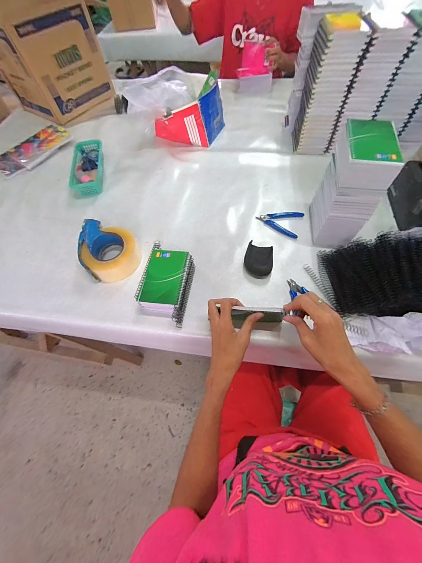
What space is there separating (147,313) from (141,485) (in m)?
0.87

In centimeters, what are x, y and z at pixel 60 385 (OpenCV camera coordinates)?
(-71.9, 49.8, 110.8)

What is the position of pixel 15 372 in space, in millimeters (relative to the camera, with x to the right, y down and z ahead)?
(-907, 423, 1073)

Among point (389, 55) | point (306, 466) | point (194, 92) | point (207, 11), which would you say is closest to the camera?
point (306, 466)

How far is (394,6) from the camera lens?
1.46 metres

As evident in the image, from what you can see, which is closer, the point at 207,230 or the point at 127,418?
the point at 207,230

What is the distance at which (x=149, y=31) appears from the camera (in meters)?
1.38

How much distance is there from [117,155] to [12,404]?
114.4cm

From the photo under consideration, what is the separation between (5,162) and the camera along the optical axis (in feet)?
2.43

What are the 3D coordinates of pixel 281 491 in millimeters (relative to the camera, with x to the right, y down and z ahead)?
(74, 219, 241)

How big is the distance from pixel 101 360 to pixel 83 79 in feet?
3.59

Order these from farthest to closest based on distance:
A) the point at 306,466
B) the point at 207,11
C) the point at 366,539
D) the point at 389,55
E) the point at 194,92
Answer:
the point at 207,11 → the point at 194,92 → the point at 389,55 → the point at 306,466 → the point at 366,539

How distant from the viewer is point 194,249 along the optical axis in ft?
1.87

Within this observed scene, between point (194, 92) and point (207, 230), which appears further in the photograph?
point (194, 92)

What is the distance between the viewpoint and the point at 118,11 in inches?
50.17

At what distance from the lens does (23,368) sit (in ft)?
3.58

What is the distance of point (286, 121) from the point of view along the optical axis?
0.81 m

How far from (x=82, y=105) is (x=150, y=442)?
1.39 metres

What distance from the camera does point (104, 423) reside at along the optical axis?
40.91 inches

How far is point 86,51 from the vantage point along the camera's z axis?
31.57 inches

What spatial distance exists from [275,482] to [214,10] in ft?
4.74

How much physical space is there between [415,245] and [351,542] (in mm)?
490

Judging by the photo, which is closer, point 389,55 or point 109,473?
point 389,55
